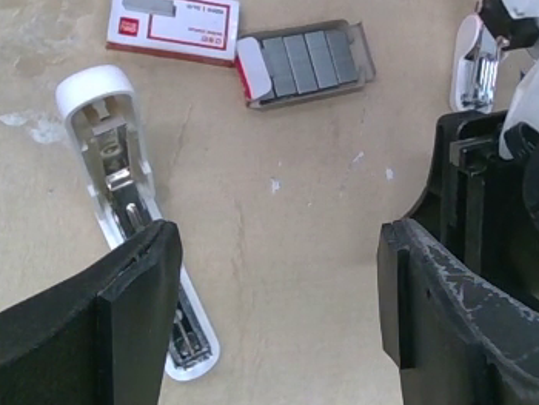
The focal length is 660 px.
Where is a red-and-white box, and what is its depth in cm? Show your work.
Position in the image: (179, 23)
Edges: (111, 12), (236, 31)
Size in pixels = √((236 - 111)² + (31 - 12)²) = 126 px
True size ≈ 6.7 cm
Depth = focal length · true size / size in pixels = 660 · 6.7 / 126 = 35.1 cm
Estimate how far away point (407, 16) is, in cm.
42.4
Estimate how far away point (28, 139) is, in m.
0.337
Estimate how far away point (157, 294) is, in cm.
12.0
